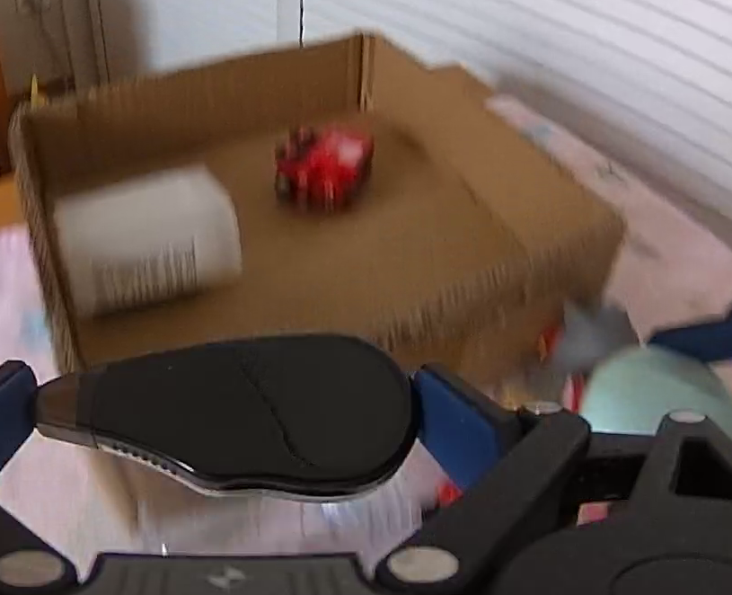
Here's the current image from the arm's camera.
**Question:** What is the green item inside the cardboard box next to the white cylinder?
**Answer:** It's red, not green; it looks like a toy car.

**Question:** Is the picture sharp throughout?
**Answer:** No, much of the scene, including the box and its contents, is blurred.

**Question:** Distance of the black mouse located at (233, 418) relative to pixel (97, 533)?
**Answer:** 15.4 centimeters

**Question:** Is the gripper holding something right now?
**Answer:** Yes, a black object is held between its fingers.

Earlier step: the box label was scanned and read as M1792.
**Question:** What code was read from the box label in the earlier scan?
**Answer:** The box label was read as M1792.

